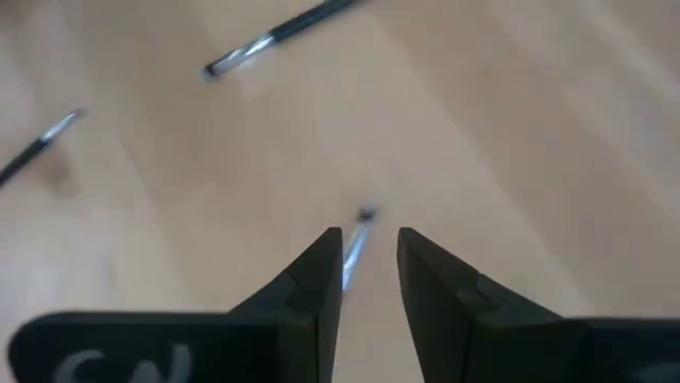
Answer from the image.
Could you figure out which of point (x=560, y=267) and point (x=248, y=243) is farther away?
A. point (x=248, y=243)
B. point (x=560, y=267)
Answer: A
Estimate depth: point (x=265, y=251).
A. 13.0 cm
B. 21.3 cm
Answer: B
Point (x=253, y=122) further away than point (x=609, y=130)?
A. No
B. Yes
Answer: B
What distance is point (x=655, y=94) from the camera at?
A. 17.5 cm
B. 11.6 cm
C. 7.7 cm
D. 5.1 cm
Answer: A
Say the depth of point (x=303, y=330).
A. 4.6 cm
B. 2.7 cm
C. 1.6 cm
Answer: A
